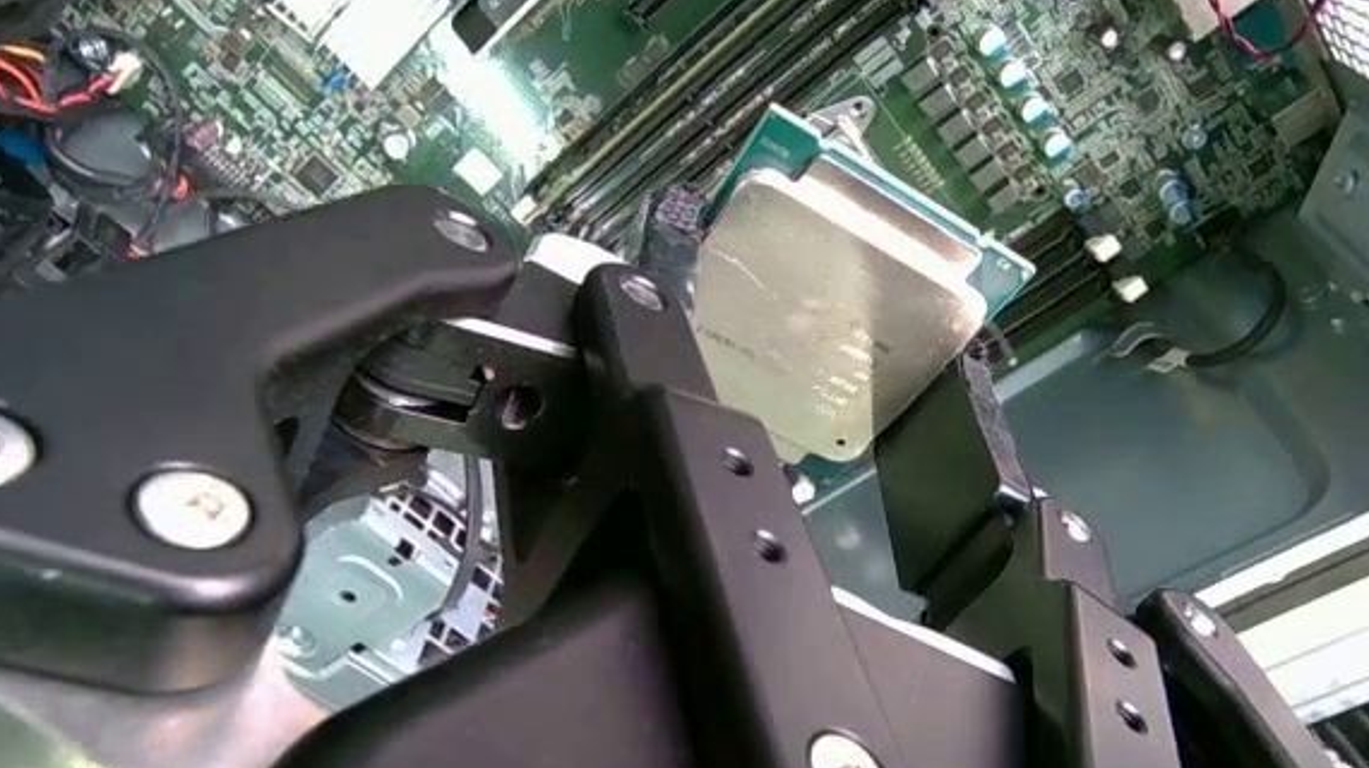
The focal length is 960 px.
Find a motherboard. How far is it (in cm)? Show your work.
Pixel: (548, 70)
Endpoints: (186, 97), (1331, 97)
Size in pixels = 1331 - 186 = 1145 px
Actual size ≈ 36.6 cm
Depth = focal length · actual size / size in pixels = 960 · 36.6 / 1145 = 30.7 cm
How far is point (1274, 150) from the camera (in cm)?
31.7
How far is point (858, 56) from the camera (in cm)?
30.2
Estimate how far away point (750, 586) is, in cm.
7.7
